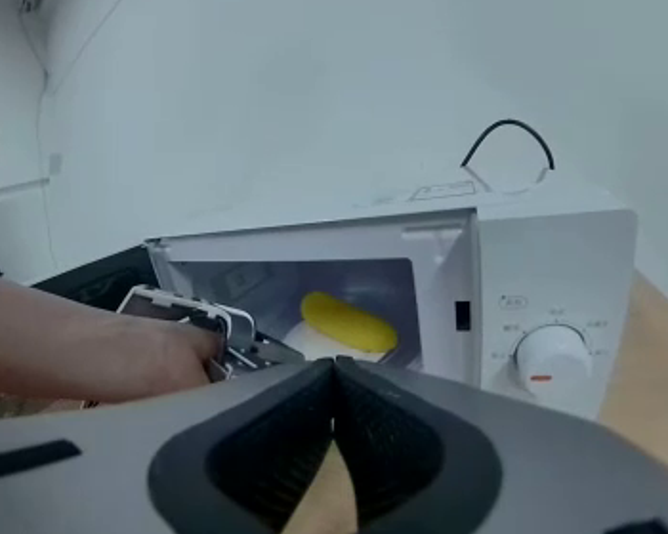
<question>Which one is closer to the lens, the spot at column 167, row 344 or the spot at column 157, row 52, in this image?</question>
<answer>The spot at column 167, row 344 is the nearer one.</answer>
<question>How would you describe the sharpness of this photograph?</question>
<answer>The image is somewhat soft, and fine details such as the small printed markings are blurred.</answer>
<question>Give me the range from the camera to the spot at column 562, row 98.</question>
<answer>I'd estimate 17.5 in.</answer>
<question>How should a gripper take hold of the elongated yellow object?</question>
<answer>It should close gently across the narrower middle of the object and lift it clear before drawing it out.</answer>
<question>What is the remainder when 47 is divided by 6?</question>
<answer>Five</answer>
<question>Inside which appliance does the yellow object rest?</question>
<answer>A white microwave oven</answer>
<question>What's the depth of the corn at column 350, row 323 in this frame?</question>
<answer>13.8 in or so.</answer>
